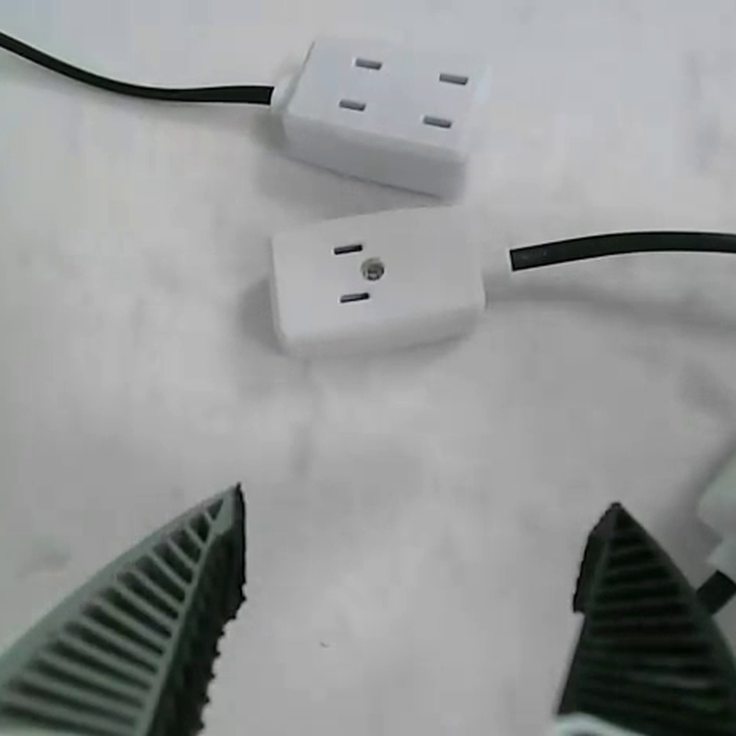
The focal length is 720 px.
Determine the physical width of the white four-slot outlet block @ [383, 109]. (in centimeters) My estimate is 3.1 centimeters.
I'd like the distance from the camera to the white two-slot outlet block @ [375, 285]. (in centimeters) Roughly 15.8 centimeters from the viewpoint.
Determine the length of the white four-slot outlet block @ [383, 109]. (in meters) It comes to about 0.049 meters.
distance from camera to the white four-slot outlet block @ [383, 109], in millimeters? That's 164 millimeters.
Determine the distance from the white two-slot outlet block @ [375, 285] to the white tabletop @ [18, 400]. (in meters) Best guess: 0.091 meters.
